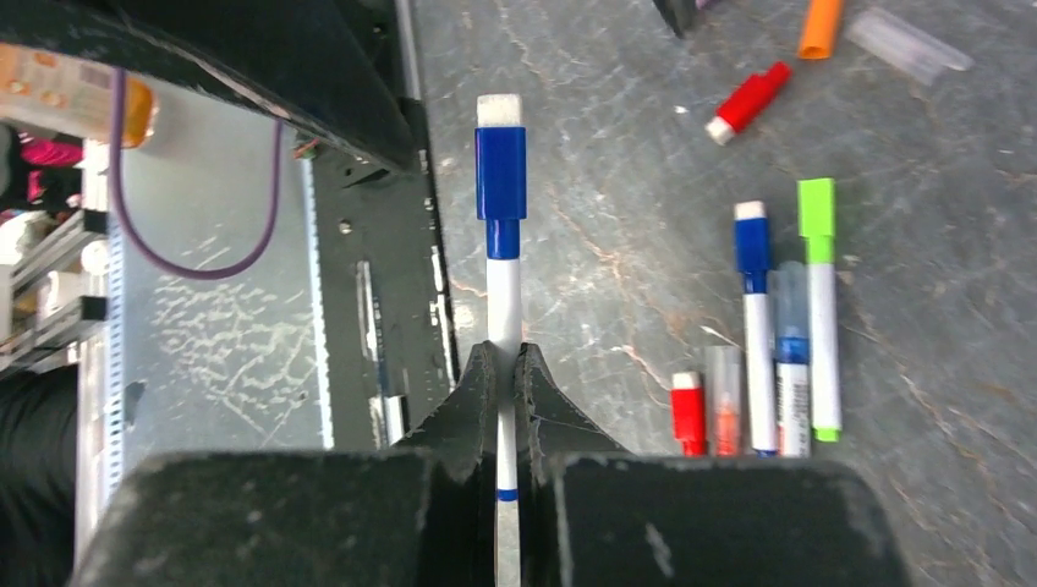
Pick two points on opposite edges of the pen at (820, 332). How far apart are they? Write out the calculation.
True size ≈ 10.6 cm
Edge pixels: (815, 179), (824, 440)
Size in pixels = √((824 − 815)² + (440 − 179)²) = 261 px
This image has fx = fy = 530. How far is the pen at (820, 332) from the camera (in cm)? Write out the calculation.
Depth = focal length × true size / size in pixels = 530 × 10.6 / 261 = 21.5 cm
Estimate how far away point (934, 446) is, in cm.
19.7
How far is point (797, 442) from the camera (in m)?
0.213
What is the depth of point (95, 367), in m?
0.615
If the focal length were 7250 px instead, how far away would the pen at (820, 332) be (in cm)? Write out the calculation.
Depth = focal length × true size / size in pixels = 7250 × 10.6 / 261 = 294.4 cm
